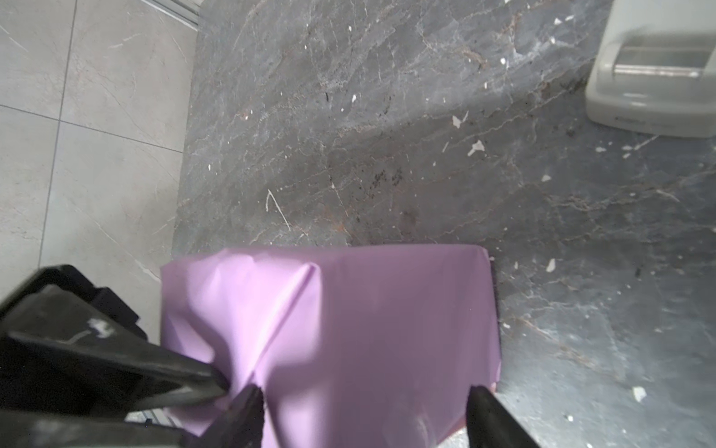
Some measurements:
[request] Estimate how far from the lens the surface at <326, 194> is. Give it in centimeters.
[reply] Roughly 29.8 centimeters.
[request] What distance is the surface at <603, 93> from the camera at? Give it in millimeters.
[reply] Around 131 millimeters.
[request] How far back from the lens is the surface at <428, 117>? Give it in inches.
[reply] 8.8 inches.
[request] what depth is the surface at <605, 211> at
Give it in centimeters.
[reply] The depth is 14.8 centimeters.
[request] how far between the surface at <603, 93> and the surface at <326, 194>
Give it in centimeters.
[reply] My estimate is 21.9 centimeters.
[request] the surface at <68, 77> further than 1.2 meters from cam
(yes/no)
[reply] no
